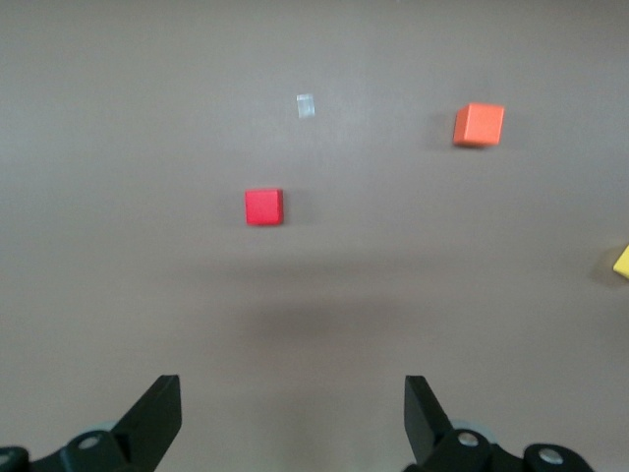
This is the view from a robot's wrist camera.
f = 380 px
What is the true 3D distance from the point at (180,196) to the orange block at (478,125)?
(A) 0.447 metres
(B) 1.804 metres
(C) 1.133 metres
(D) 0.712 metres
A

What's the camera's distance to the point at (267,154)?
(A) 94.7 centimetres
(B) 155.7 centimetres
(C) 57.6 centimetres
C

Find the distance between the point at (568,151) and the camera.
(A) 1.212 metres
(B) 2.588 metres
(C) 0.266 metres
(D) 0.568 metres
D

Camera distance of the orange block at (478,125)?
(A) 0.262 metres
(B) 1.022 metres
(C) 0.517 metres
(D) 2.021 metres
C

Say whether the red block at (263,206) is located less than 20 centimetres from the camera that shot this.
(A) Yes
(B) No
B

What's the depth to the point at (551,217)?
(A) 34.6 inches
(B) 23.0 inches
B

